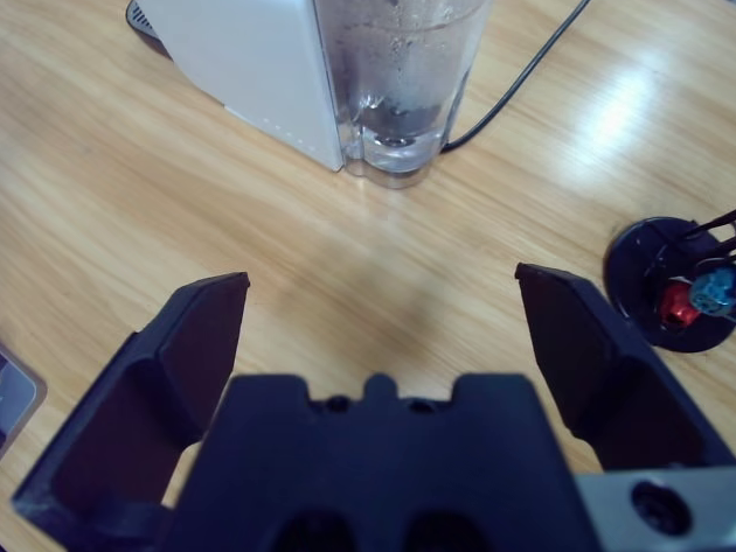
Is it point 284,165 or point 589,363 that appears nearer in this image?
point 589,363

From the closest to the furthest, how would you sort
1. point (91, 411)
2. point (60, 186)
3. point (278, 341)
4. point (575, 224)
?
point (91, 411) → point (278, 341) → point (575, 224) → point (60, 186)

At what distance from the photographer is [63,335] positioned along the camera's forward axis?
10.80 inches

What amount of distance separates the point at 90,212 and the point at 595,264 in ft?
1.398

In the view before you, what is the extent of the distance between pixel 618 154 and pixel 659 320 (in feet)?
0.497

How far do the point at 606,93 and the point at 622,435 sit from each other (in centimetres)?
36.5

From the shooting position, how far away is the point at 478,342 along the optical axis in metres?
0.264

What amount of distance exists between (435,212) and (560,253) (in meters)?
0.108

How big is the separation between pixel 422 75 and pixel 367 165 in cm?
10.1

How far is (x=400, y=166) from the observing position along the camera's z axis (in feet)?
0.892

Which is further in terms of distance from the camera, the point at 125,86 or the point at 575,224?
the point at 125,86

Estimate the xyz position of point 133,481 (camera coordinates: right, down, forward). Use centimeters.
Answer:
(-4.8, 4.2, 7.0)

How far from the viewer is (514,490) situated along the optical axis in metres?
0.043

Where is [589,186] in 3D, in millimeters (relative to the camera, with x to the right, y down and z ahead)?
(192, -78, 298)

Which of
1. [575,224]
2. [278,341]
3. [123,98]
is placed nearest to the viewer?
[278,341]

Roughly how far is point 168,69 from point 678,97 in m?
0.489

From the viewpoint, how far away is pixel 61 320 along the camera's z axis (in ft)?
0.912

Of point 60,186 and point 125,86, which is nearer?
point 60,186

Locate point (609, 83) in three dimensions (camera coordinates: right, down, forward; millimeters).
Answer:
(229, -184, 328)

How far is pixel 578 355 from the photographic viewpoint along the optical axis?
0.086m

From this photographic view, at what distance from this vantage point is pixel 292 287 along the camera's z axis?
0.280 m

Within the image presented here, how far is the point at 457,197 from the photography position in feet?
0.980

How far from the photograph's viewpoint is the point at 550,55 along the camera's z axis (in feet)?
1.110
